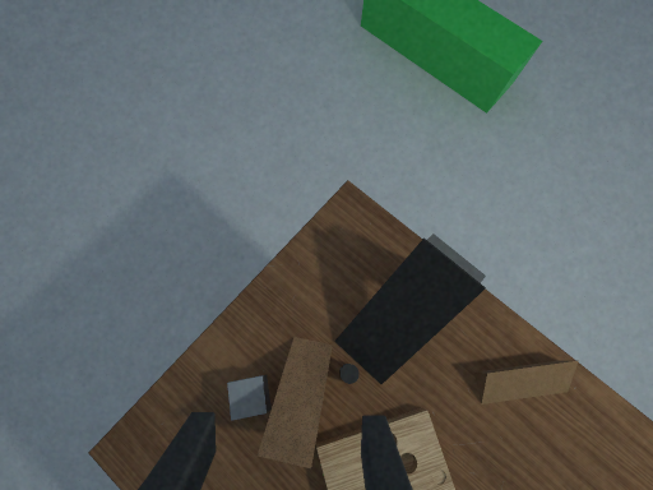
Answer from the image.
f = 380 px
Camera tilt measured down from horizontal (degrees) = 73
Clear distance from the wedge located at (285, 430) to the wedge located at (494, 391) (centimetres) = 21
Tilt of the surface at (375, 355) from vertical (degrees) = 46
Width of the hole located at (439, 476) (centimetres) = 2
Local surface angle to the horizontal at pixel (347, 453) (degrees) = 0
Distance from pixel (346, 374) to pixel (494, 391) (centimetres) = 21
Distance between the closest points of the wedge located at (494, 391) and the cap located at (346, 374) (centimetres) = 17
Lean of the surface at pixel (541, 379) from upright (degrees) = 44
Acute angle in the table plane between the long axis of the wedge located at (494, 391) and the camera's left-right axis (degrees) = 7
